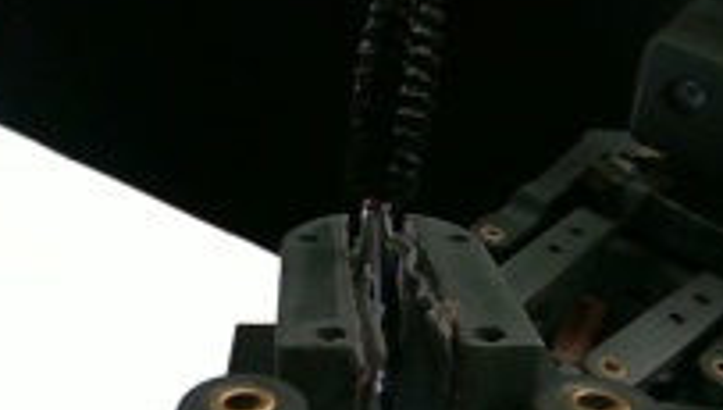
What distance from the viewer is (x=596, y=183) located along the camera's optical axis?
193mm

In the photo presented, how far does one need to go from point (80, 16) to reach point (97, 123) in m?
0.164

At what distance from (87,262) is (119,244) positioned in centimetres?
3.6

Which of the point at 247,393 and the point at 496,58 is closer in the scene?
the point at 247,393

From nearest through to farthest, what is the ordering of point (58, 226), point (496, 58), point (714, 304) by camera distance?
point (714, 304), point (58, 226), point (496, 58)

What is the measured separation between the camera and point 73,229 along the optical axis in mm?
462

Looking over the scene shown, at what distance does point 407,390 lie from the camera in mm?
86

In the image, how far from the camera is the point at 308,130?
3.734ft

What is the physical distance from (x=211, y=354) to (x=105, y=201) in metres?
0.162

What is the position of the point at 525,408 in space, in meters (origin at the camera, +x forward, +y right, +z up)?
(0.075, 0.016, -0.020)

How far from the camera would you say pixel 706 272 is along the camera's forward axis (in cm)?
17.1

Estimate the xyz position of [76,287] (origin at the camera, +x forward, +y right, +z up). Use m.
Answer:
(0.409, -0.156, -0.045)

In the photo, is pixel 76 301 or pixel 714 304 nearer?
pixel 714 304

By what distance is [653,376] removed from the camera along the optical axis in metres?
0.146

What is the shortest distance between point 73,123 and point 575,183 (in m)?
1.170

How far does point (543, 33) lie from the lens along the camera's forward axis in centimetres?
104.9

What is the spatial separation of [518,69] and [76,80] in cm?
67.4

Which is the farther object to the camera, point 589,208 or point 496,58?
point 496,58

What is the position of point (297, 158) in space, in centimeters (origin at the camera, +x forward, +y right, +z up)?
(115.2, -9.7, 6.7)

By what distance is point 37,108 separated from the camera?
124.6cm

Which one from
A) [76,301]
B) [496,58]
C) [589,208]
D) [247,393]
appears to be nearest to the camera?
[247,393]

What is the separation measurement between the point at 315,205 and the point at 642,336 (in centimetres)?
101.9

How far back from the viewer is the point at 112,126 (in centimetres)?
121.2
